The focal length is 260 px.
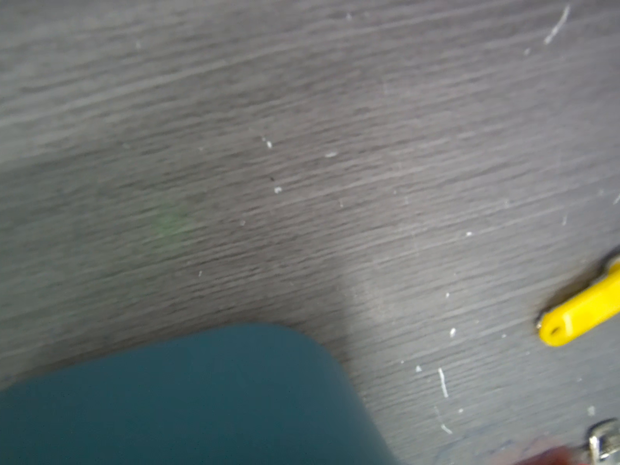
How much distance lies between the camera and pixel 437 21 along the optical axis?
86 mm

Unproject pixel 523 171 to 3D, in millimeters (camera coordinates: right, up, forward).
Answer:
(79, 21, 105)

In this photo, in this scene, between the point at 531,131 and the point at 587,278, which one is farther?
the point at 587,278

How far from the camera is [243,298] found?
3.74 inches

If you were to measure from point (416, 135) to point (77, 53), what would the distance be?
0.352 feet

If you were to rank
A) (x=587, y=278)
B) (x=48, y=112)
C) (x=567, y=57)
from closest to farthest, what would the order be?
(x=48, y=112) < (x=567, y=57) < (x=587, y=278)

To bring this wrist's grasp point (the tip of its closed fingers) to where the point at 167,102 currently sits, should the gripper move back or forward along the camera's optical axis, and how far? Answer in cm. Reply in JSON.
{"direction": "back", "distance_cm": 1.8}

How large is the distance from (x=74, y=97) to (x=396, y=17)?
0.100 meters

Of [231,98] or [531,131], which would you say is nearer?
[231,98]

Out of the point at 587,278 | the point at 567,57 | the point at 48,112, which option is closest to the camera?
the point at 48,112

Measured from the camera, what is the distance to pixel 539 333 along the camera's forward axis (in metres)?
0.124

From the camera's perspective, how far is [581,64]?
0.326 feet

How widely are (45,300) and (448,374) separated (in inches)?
6.40

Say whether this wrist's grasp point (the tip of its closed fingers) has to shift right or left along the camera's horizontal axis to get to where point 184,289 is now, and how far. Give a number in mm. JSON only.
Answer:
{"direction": "left", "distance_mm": 38}

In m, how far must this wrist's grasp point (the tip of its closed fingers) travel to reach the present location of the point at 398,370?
0.050

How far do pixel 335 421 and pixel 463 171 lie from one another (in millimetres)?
88

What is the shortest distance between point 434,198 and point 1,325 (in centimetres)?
16.0

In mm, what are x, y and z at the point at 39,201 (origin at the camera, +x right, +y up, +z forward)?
(-86, 9, 76)

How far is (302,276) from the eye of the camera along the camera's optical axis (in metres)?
0.097

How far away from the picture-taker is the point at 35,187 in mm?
75

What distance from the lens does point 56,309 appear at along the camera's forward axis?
0.084 metres

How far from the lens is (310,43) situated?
81mm

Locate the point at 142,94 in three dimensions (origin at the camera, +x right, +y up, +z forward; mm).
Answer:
(-51, 39, 75)

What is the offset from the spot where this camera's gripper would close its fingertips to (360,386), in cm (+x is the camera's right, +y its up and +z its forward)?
(2.9, -1.1, 2.0)

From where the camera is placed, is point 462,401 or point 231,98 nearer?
point 231,98

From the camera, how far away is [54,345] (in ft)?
0.285
